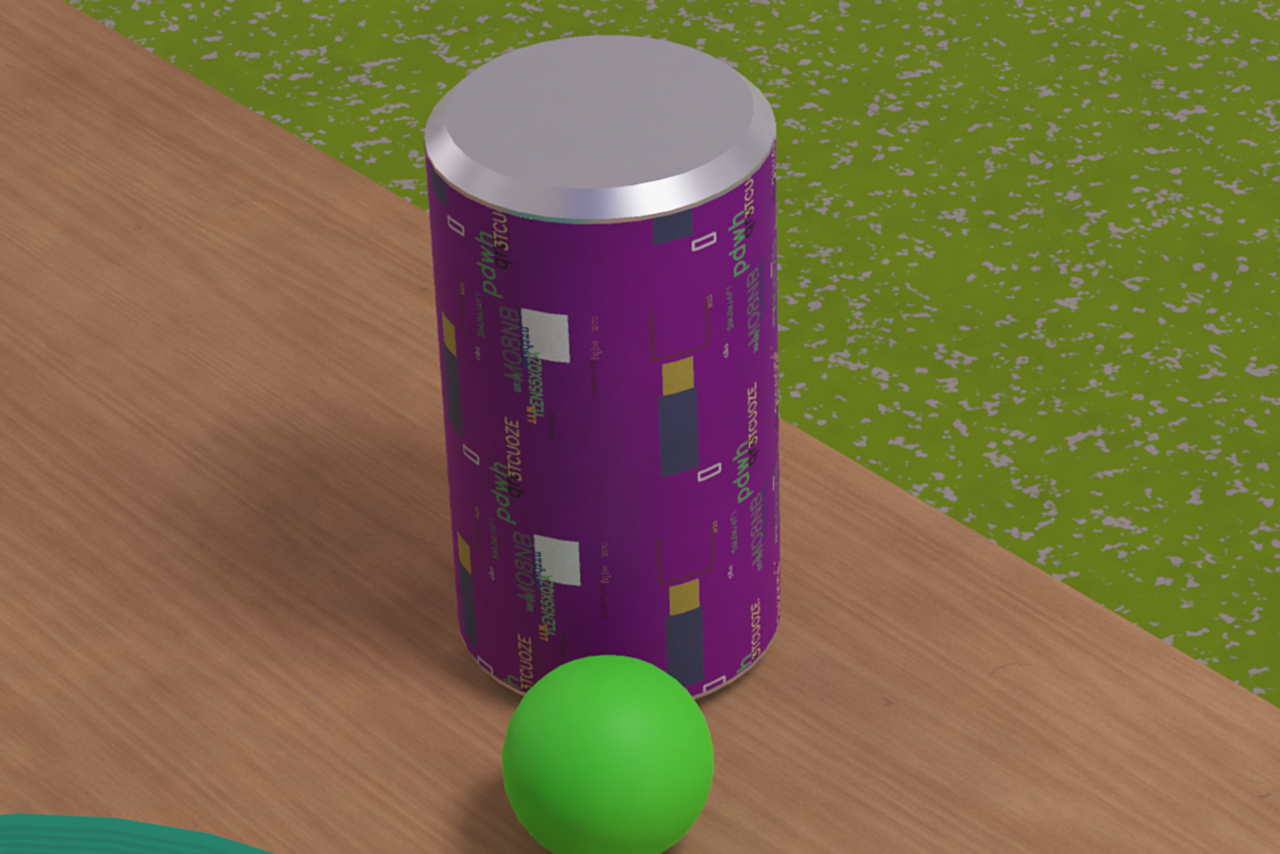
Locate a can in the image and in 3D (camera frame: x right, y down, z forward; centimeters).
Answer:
(609, 358), at (-0.6, -1.3, 69.9)

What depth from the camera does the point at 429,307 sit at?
0.88 metres

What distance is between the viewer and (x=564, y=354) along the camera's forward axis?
70.0 cm

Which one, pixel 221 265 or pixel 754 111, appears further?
pixel 221 265

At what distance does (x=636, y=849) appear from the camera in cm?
69.8

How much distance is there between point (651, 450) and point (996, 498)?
5.033 feet

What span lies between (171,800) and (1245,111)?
1.95 m

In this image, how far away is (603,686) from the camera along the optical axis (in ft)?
2.28

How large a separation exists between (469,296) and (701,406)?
4.8 centimetres

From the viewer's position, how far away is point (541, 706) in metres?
0.70

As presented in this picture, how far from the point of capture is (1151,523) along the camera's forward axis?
7.239 feet

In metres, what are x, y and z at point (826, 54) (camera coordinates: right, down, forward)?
(0.133, -0.265, 2.684)

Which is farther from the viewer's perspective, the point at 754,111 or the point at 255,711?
the point at 255,711

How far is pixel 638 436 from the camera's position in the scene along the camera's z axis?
27.94 inches

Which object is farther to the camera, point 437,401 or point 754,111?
point 437,401

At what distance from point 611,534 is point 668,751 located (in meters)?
0.05

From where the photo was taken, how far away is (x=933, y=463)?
2.26 metres

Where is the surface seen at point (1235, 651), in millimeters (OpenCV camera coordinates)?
(332, 125, 2104)
